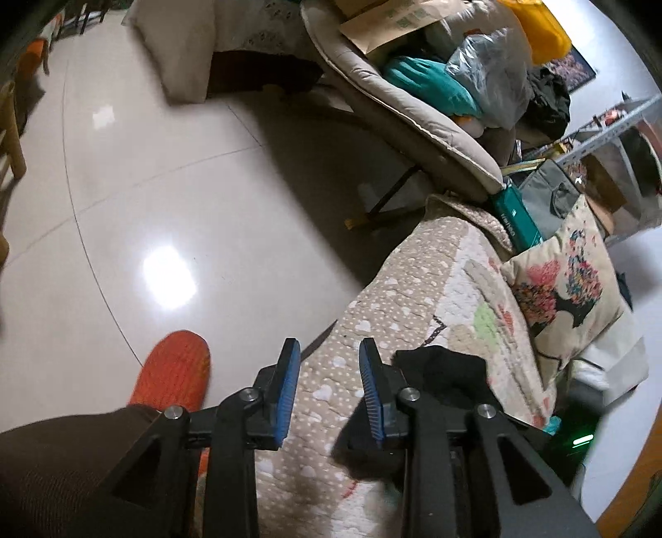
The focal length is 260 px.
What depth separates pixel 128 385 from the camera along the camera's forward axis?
0.33 m

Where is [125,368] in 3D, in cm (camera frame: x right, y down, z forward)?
(-38.3, 16.8, 33.8)

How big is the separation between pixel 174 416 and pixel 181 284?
1.557 feet

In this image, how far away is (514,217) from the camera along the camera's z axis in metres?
0.48

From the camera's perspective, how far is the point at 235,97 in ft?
2.39

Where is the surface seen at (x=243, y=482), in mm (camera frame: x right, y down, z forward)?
(-22, 51, 46)

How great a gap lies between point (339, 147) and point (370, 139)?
0.29m

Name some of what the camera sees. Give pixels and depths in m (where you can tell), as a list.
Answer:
- shiny tiled floor (145, 186): 0.468 m
- printed cushion (567, 282)
- pants (447, 372)

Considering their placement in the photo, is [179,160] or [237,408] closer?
[237,408]

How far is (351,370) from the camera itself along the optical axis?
0.24 meters

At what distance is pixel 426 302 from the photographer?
313mm

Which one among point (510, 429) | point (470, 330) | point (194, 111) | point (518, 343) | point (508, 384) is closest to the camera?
point (510, 429)

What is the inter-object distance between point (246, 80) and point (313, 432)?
102.9 centimetres

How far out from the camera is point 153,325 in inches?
15.81

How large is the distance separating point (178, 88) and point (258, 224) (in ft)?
1.93

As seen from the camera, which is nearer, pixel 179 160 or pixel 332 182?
pixel 179 160

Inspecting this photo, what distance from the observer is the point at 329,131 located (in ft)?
3.10

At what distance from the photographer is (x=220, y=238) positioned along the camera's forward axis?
0.55m
